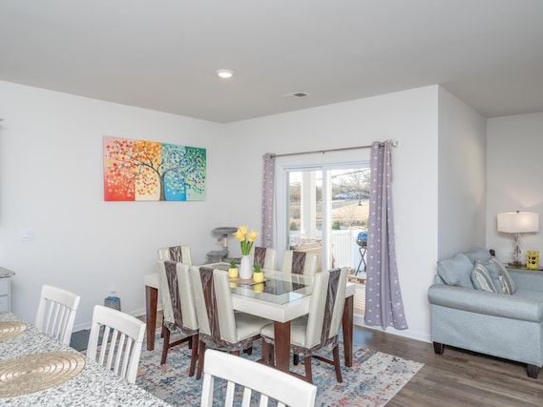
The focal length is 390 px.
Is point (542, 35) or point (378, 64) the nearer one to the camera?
point (542, 35)

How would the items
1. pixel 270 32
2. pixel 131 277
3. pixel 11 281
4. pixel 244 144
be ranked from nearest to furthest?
1. pixel 270 32
2. pixel 11 281
3. pixel 131 277
4. pixel 244 144

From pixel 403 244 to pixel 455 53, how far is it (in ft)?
6.61

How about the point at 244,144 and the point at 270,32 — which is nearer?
the point at 270,32

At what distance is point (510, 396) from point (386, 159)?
2.42 meters

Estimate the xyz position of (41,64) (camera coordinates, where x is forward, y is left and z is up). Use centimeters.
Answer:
(343, 199, 121)

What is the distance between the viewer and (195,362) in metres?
3.34

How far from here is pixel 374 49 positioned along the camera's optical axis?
10.2ft

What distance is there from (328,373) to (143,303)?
281 centimetres

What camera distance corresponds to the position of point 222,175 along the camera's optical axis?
6177 mm

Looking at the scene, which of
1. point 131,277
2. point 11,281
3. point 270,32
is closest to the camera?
point 270,32

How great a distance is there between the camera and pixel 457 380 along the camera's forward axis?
3.24 metres

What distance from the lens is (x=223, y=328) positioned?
2.95 m

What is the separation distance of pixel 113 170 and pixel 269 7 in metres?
3.13

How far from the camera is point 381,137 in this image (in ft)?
14.7

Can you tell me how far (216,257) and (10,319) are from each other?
11.5ft

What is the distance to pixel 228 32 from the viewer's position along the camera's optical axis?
2787 millimetres

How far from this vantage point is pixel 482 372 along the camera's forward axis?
340cm

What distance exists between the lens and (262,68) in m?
3.54

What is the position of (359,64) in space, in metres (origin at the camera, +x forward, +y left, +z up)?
(3.45, -0.77, 1.22)

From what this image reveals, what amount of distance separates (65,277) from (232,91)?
277 cm

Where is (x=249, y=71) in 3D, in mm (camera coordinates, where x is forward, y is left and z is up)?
(3613, 201, 1215)

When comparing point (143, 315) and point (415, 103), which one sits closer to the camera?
point (415, 103)
